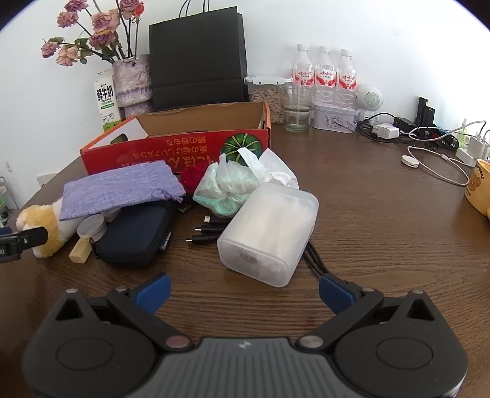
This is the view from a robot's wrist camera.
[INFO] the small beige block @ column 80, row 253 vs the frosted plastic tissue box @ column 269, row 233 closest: frosted plastic tissue box
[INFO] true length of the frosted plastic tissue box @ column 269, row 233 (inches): 4
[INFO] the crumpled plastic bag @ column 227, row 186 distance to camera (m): 0.21
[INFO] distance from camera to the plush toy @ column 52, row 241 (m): 0.20
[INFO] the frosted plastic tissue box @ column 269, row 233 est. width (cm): 6
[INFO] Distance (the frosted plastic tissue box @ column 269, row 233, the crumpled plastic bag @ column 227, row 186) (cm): 7
